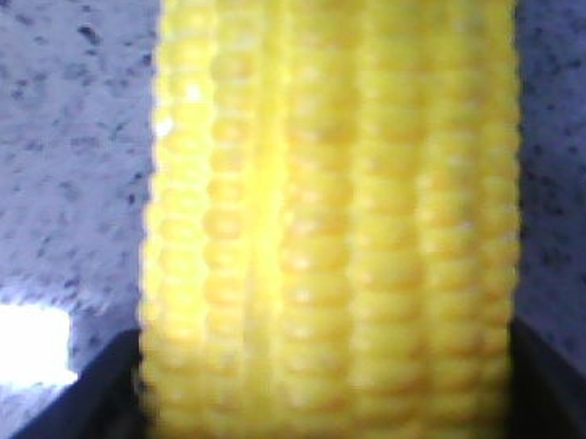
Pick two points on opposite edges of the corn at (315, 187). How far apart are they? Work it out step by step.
Real size ≈ 4.4 cm
Endpoints: (152, 187), (515, 187)
Size in pixels = 515 − 152 = 363 px
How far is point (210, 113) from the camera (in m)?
0.091
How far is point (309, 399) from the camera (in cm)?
8.4
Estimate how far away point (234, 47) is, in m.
0.091
